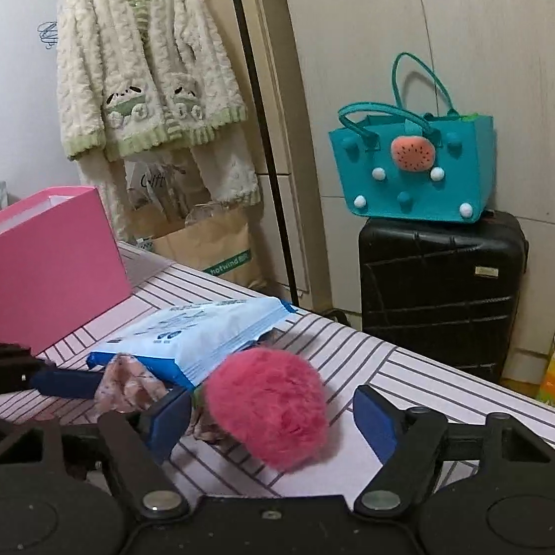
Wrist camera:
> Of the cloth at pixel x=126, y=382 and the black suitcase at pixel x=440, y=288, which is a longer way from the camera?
the black suitcase
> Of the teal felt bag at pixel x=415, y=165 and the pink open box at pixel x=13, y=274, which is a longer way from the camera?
the teal felt bag
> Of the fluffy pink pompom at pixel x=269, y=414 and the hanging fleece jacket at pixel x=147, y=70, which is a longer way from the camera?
the hanging fleece jacket
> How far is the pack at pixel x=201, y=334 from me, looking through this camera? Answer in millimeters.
about 178 mm
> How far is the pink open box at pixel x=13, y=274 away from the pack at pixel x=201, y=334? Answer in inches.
about 7.4 in
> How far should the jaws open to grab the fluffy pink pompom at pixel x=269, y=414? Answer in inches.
about 2.3 in
